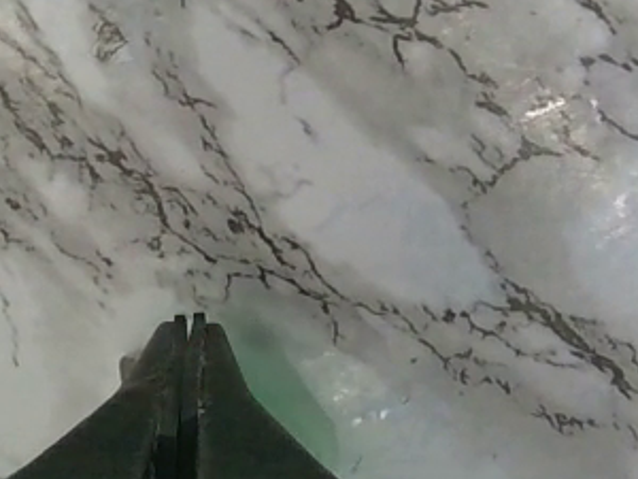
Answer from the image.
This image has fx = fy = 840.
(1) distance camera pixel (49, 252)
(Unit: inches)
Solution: 6.5
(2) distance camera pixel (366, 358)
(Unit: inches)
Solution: 6.7
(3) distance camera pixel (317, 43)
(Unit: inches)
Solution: 5.9
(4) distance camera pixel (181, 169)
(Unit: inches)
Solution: 6.2
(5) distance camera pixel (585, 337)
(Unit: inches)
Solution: 6.6
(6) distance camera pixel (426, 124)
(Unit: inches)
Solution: 6.1
